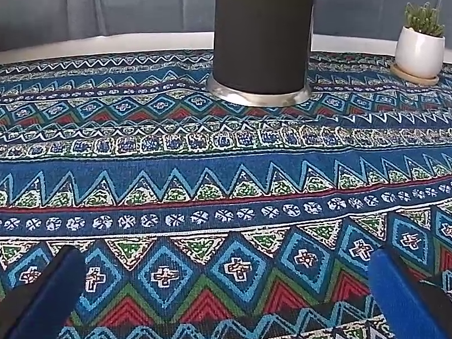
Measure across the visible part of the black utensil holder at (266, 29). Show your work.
Real size ≈ 9.7 cm
Edges: (214, 20), (311, 26)
Size in pixels = sqrt((311 - 214)^2 + (26 - 20)^2) = 97 px
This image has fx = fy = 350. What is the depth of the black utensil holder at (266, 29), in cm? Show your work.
Distance from the camera = focal length * real size / size in pixels = 350 * 9.7 / 97 = 35.0 cm
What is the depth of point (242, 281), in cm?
16.6
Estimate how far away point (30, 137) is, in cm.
27.7
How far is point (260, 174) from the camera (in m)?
0.248
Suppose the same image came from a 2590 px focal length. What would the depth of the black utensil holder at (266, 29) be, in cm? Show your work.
Distance from the camera = focal length * real size / size in pixels = 2590 * 9.7 / 97 = 259.0 cm
